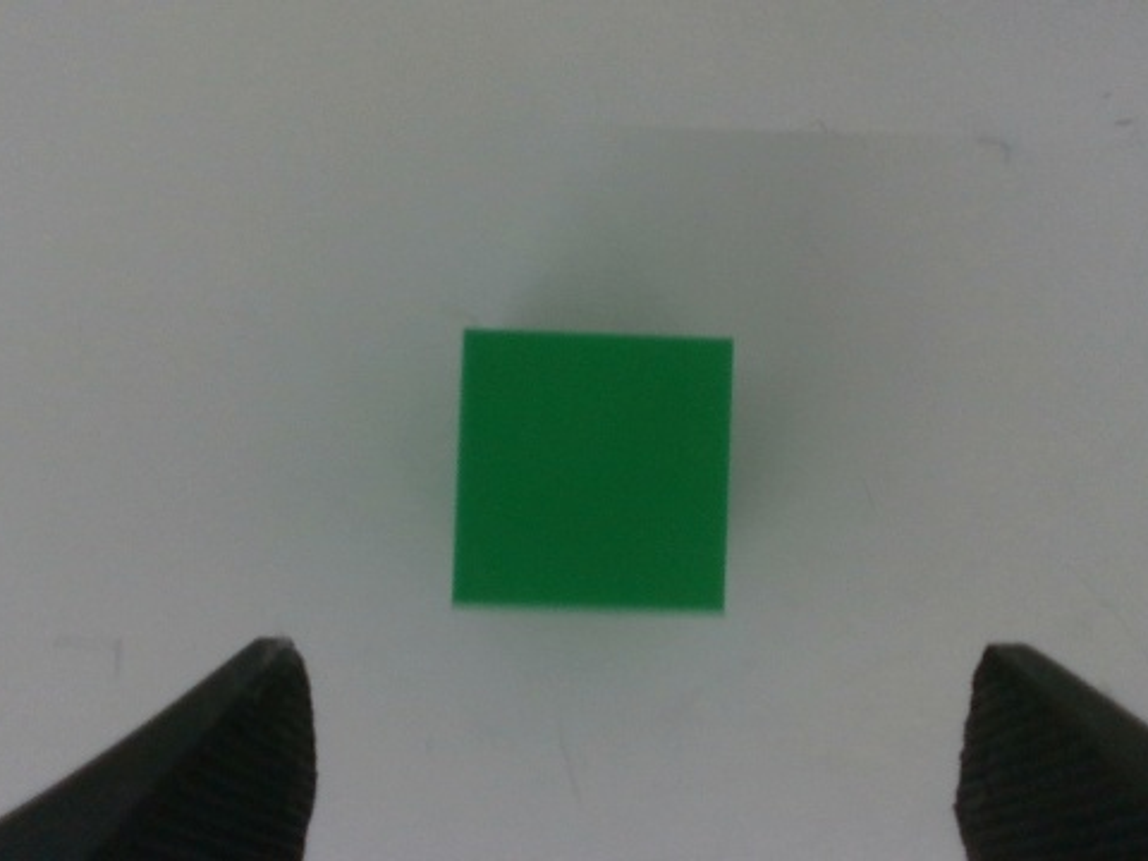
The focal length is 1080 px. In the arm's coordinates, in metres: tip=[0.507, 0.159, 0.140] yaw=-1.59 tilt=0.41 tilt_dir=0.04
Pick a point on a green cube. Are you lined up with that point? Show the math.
Green cube: pixel (596, 469)
Going straight down, the gripper lands at: (624, 624)
Offset right in the image: about -0.006 m
Offset up in the image: about 0.028 m
Image right, in the arm's axes = (cos(yaw), sin(yaw)) = (cos(-1.59), sin(-1.59)) = (-0.019, -1.000)
Image up, in the arm's axes = (-sin(yaw), cos(yaw)) = (1.000, -0.019)
Move = offset right * image right + offset up * image up = -0.006 * (-0.019, -1.000) + 0.028 * (1.000, -0.019) = (0.028, 0.005) m
Target = tip + move = (0.507, 0.159) + (0.028, 0.005) = (0.535, 0.164) m
Distance to move = sqrt(0.028^2 + 0.005^2) = 0.028 m
Lined up (within 0.02 m)? 0.028 >= 0.02, so no
